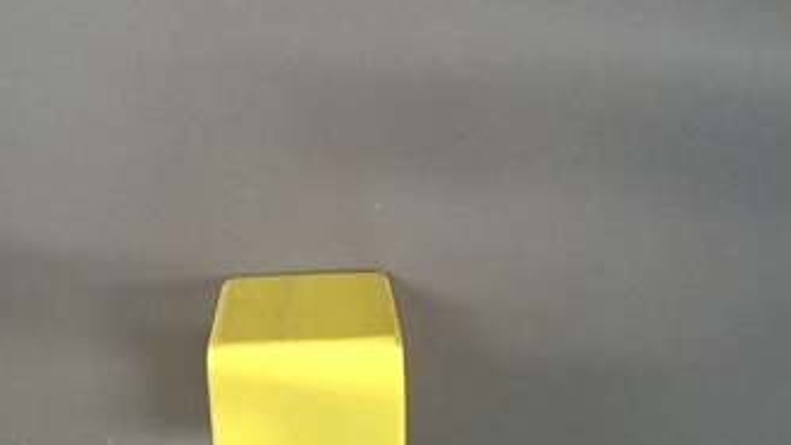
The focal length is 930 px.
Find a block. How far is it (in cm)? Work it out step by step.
Position in the image: (309, 395)
Edge pixels: (209, 398), (407, 389)
Size in pixels = √((407 − 209)² + (398 − 389)²) = 198 px
Actual size ≈ 5.0 cm
Depth = focal length × actual size ÷ size in pixels = 930 × 5.0 ÷ 198 = 23.5 cm
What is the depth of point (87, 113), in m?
0.267
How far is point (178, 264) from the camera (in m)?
0.279
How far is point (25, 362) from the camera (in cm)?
28.8
